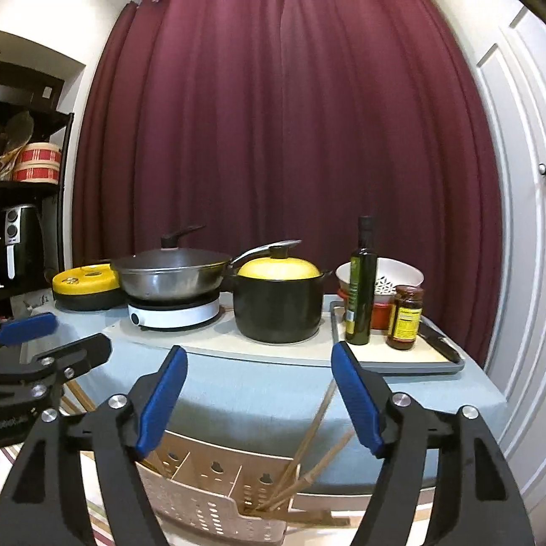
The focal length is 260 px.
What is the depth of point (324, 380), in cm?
45.0
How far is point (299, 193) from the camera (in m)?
0.835
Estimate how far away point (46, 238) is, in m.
0.823
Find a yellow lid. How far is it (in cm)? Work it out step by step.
Pixel: (262, 268)
Endpoints: (240, 268), (317, 268)
Size in the image = 317 - 240 = 77 px
Actual size ≈ 17.5 cm
Distance = focal length × actual size / size in the image = 260 × 17.5 / 77 = 59.1 cm
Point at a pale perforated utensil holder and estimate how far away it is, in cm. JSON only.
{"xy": [211, 484], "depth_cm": 25.6}
